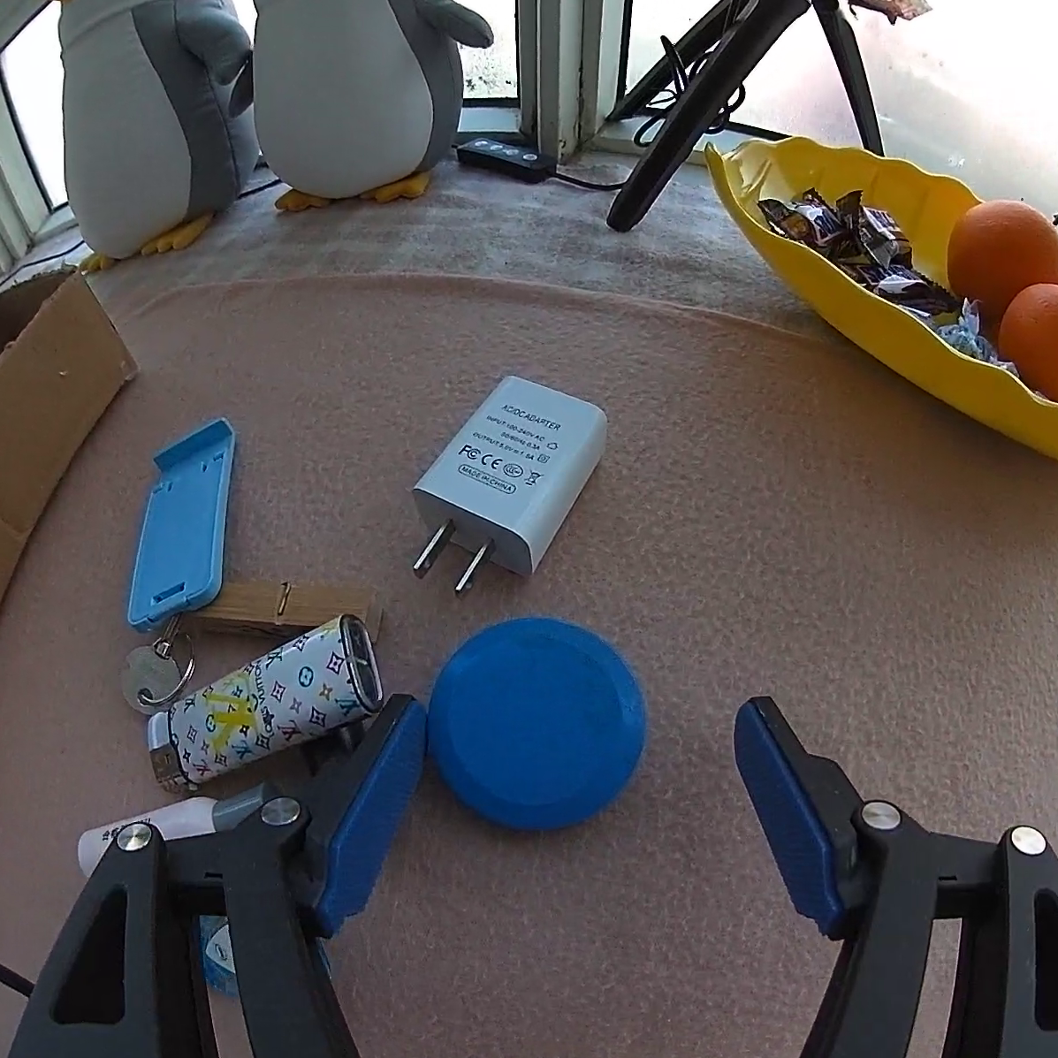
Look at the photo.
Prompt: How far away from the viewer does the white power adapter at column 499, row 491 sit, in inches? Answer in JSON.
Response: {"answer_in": 5.2}

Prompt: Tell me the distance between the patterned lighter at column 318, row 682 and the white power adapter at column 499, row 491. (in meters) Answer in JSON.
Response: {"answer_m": 0.062}

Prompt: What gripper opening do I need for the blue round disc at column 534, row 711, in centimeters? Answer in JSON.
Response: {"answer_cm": 4.7}

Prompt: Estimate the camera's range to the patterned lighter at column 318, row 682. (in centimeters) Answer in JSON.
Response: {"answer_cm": 10.2}

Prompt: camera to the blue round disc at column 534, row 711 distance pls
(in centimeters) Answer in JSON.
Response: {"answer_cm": 11.5}

